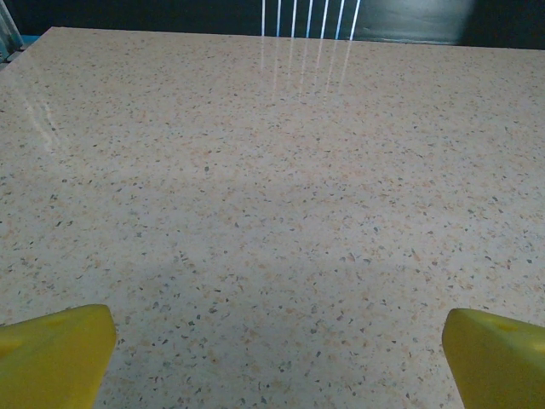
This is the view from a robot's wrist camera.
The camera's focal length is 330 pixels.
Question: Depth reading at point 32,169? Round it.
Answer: about 24 cm

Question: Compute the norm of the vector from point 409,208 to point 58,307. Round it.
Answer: about 22 cm

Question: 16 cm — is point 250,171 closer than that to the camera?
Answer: no

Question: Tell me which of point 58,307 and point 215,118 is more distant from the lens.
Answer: point 215,118

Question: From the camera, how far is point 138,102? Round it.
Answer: about 30 cm

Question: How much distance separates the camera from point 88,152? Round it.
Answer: about 25 cm

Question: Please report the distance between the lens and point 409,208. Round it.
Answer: about 23 cm

